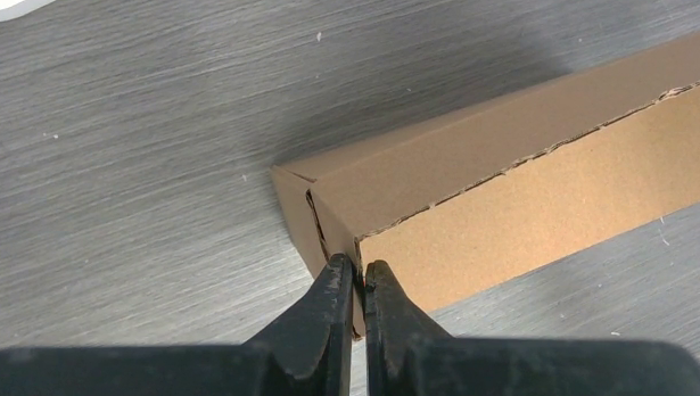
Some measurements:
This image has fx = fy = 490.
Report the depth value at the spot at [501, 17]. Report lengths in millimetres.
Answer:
380 millimetres
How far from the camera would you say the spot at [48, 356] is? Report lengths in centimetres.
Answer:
3.4 centimetres
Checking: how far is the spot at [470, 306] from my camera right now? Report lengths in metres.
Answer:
0.398 metres
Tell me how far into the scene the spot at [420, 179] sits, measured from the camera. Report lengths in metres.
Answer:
0.149 metres
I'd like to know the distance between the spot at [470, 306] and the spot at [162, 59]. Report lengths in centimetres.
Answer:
29.5 centimetres
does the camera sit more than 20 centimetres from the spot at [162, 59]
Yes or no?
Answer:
yes
